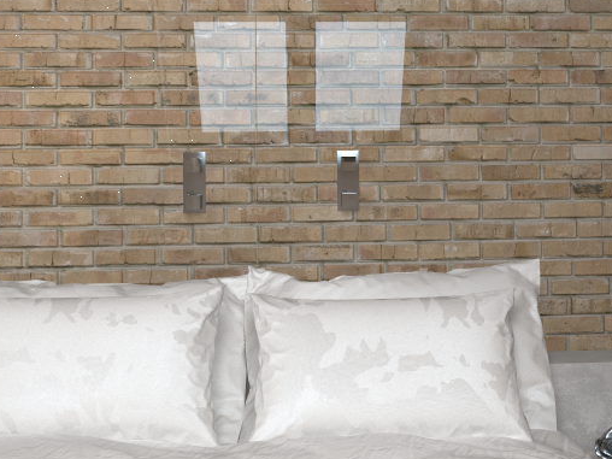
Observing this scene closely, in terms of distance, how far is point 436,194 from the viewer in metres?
3.34

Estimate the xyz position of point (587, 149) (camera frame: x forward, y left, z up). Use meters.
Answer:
(3.34, -0.89, 0.25)

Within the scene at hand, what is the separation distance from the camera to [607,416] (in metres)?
3.18

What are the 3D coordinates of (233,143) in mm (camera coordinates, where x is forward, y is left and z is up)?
(3328, 225, 266)

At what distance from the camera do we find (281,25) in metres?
3.31

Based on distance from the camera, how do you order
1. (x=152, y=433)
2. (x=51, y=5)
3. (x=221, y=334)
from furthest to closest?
(x=51, y=5), (x=221, y=334), (x=152, y=433)

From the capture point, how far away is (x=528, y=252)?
11.0ft

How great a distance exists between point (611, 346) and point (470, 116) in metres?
0.86

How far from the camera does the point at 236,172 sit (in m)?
3.33

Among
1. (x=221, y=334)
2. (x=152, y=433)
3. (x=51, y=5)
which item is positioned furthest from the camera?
(x=51, y=5)

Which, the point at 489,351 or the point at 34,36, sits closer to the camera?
the point at 489,351

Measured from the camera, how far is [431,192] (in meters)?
3.34

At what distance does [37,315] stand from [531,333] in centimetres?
134

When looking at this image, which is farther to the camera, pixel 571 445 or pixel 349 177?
pixel 349 177

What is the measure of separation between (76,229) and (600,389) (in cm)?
165

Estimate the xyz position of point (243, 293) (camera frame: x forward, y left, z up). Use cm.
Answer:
(316, 18, -18)

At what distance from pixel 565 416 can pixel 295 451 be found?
962mm

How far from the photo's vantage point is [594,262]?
3.36 m

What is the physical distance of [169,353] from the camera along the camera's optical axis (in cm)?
277

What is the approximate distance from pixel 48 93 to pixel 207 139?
0.50 metres

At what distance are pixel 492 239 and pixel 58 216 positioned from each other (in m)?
1.34

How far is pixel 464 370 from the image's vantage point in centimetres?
276

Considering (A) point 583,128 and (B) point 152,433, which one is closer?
(B) point 152,433
